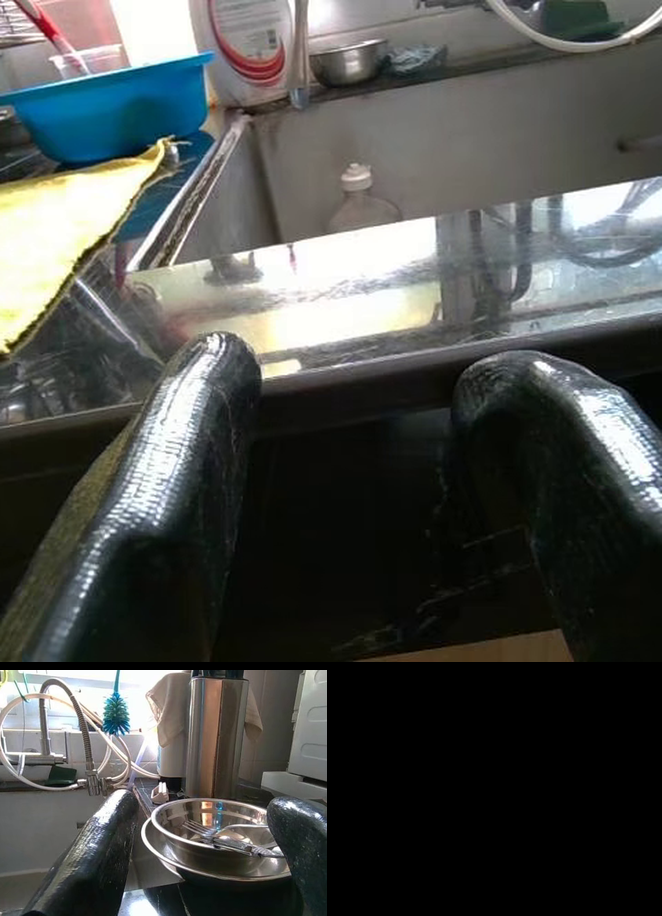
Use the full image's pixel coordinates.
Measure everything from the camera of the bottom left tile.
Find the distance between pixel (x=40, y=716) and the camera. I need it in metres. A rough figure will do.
Pixel (x=40, y=716) sits about 0.55 metres away.
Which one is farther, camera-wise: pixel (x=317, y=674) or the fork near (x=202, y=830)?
Pixel (x=317, y=674) is deeper.
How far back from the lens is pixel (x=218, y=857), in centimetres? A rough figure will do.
Roughly 20 centimetres.
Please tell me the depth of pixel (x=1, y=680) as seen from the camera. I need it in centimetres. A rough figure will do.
Close to 55 centimetres.
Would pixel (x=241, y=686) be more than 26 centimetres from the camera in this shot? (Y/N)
Y
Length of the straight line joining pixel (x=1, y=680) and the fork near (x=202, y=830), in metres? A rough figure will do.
My estimate is 0.58 metres.
